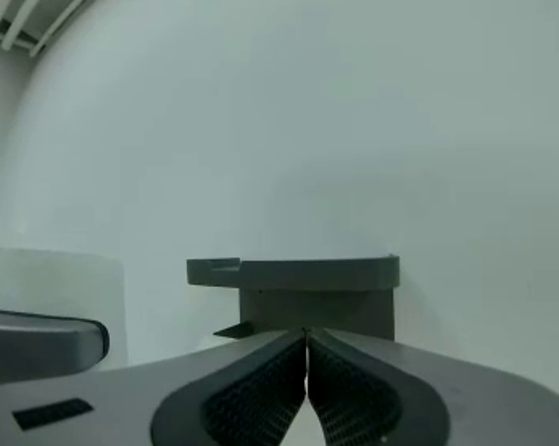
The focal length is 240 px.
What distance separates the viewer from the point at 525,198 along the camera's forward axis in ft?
0.540

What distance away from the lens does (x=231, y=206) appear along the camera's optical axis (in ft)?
0.974

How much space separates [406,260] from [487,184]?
110 millimetres

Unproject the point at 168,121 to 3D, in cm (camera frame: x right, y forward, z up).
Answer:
(-18.5, 36.6, 16.3)

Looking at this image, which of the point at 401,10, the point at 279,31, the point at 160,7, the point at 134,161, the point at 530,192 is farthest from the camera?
the point at 160,7

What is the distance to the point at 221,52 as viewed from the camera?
0.338 meters

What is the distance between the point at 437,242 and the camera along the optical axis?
0.201 metres

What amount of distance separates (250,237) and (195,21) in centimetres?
45.5

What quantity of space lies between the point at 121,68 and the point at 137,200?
402 millimetres

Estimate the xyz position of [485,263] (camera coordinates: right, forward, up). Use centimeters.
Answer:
(19.0, 18.0, -4.1)

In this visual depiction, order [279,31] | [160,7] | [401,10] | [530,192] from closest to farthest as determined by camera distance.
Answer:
[530,192] → [401,10] → [279,31] → [160,7]

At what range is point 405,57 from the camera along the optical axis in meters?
0.221

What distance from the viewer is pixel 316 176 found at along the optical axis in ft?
0.837

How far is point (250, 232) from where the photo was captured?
283mm

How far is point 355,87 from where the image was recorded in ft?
0.798

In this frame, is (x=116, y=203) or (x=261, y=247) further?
(x=116, y=203)

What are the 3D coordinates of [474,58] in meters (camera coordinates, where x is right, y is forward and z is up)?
(0.217, 0.187, 0.185)

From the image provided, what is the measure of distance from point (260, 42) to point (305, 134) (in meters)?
0.182

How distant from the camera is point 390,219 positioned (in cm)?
22.1

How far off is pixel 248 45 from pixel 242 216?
260 mm

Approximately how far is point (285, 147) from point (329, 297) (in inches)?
6.78

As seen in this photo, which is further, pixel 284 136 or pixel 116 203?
pixel 116 203

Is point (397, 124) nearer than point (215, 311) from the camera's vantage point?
Yes
